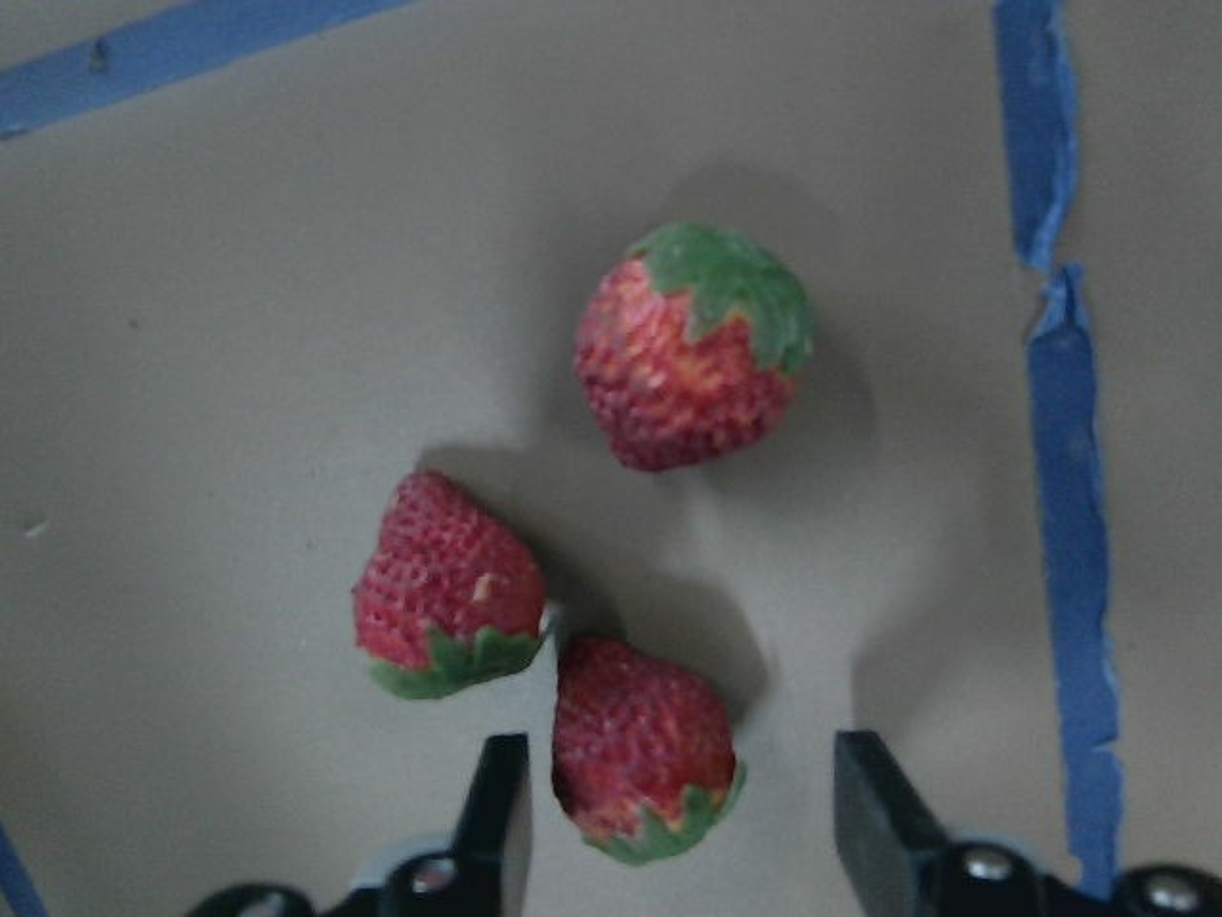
1. need width of the strawberry at pixel (694, 333)
Tell me briefly.
Approximately 1.3 inches.
2. Estimate the camera's range to the strawberry at pixel (694, 333). Tell me briefly.
4.5 inches or so.
